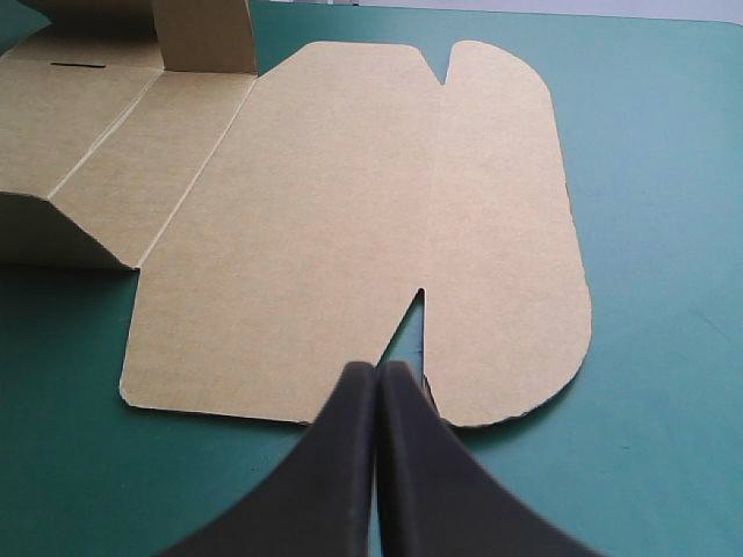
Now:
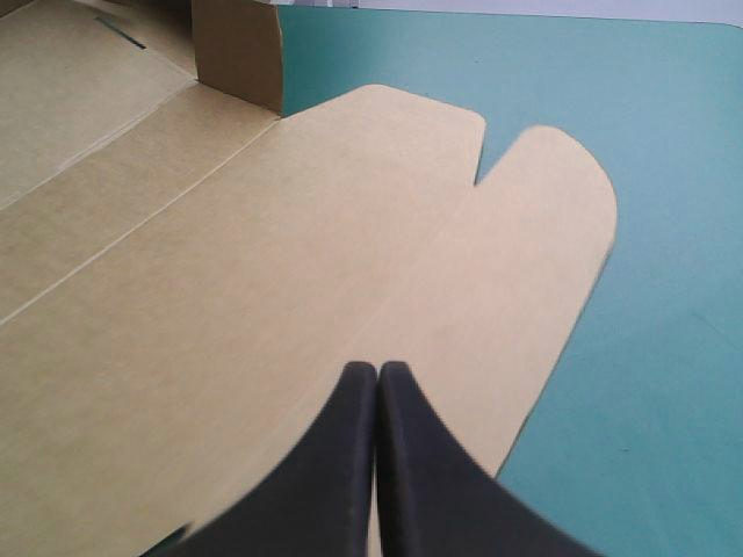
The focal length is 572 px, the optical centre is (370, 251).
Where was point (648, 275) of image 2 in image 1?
[648, 273]
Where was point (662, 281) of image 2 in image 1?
[662, 279]
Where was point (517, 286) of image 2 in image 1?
[517, 283]
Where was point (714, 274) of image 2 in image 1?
[714, 272]
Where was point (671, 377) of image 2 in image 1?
[671, 375]
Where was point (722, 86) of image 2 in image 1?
[722, 85]
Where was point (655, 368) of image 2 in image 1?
[655, 366]
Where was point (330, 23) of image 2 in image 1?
[330, 19]
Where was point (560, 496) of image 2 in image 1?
[560, 493]
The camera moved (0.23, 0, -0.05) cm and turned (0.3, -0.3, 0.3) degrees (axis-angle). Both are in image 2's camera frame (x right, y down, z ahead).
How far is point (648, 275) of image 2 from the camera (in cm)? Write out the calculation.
In image 1: (648, 273)
Lens distortion: small
Without the rotation = (648, 273) rotated by (-0.3, 0.3, -0.3) degrees = (652, 275)
Shift in x = 652 - 648 = 4 px, too small to triangulate
Depth ≈ 36.5 cm
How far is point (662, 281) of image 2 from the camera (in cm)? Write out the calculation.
In image 1: (662, 279)
Lens distortion: small
Without the rotation = (662, 279) rotated by (-0.3, 0.3, -0.3) degrees = (666, 281)
Shift in x = 666 - 662 = 4 px, too small to triangulate
Depth ≈ 36.2 cm
